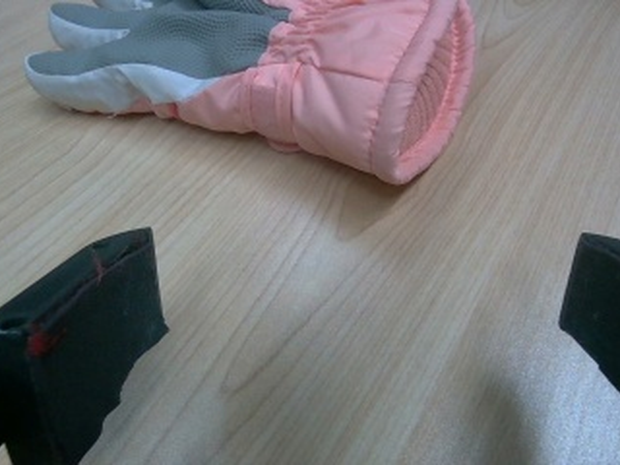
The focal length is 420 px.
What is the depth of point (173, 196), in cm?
15.8
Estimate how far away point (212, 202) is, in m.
0.15
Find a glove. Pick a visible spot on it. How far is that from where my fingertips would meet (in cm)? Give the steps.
Where the fingertips would meet: pixel (359, 256), depth ~ 11.2 cm
Glove: pixel (334, 74), depth ~ 13.5 cm
Forward = object depth - fingertip depth = 13.5 - 11.2 = 2.3 cm
Right of the fingertips ~ -0.6 cm
Down from the fingertips ~ -5.7 cm
Distance = sqrt(forward**2 + right**2 + down**2) = sqrt(2.3**2 + (-0.6)**2 + (-5.7)**2) = 6.2 cm
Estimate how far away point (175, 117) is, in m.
0.18
